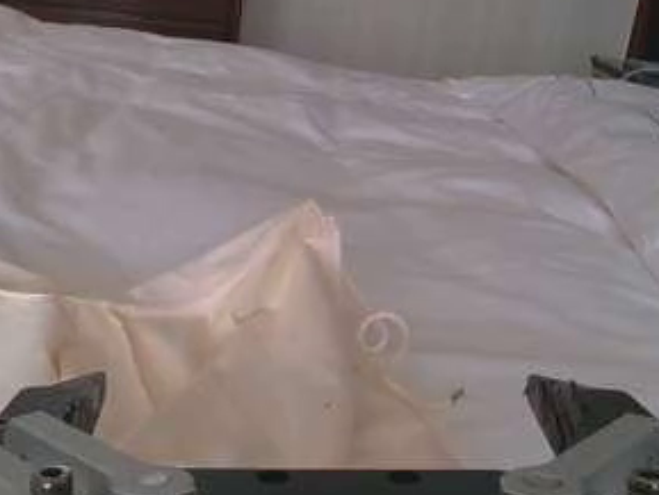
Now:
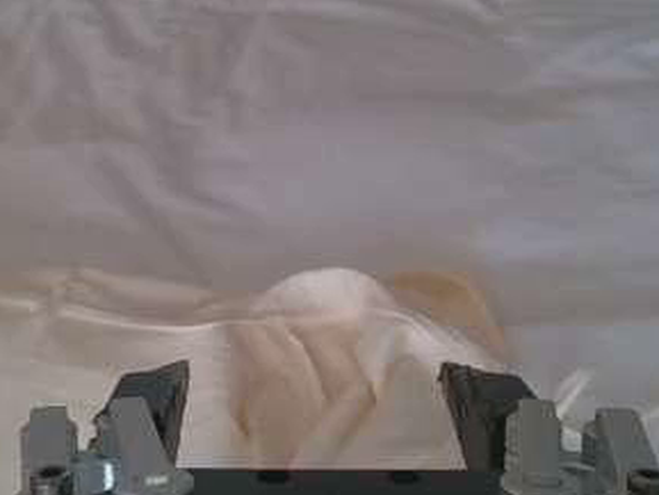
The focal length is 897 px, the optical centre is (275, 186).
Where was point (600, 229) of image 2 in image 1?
[398, 293]
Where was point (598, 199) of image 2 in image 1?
[400, 273]
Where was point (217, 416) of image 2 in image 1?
[34, 353]
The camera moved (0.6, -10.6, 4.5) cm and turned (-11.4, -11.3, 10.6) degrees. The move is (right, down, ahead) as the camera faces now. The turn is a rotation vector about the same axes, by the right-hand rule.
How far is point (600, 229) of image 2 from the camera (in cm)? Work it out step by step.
Match in image 1: (398, 293)
Lens distortion: small
With the camera's turn undone = (398, 293) rotated by (11.4, 11.3, -10.6) degrees = (587, 72)
Disparity in y = 72 − 229 = -157 px
Pixels from centre = 72 − 186 = -114 px
Depth = (focal length × move down − pixels from centre × move ahead) ÷ disparity = (897 × (-10.6) − (-114) × 4.5) ÷ (-157) = (-9508.2 − (-513)) ÷ (-157) = -8995.2 ÷ (-157) = 57.3 cm
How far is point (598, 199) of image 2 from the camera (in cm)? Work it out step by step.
Match in image 1: (400, 273)
Lens distortion: small
With the camera's turn undone = (400, 273) rotated by (11.4, 11.3, -10.6) degrees = (586, 51)
Disparity in y = 51 − 199 = -148 px
Pixels from centre = 51 − 186 = -135 px
Depth = (focal length × move down − pixels from centre × move ahead) ÷ disparity = (897 × (-10.6) − (-135) × 4.5) ÷ (-148) = (-9508.2 − (-607.5)) ÷ (-148) = -8900.7 ÷ (-148) = 60.1 cm
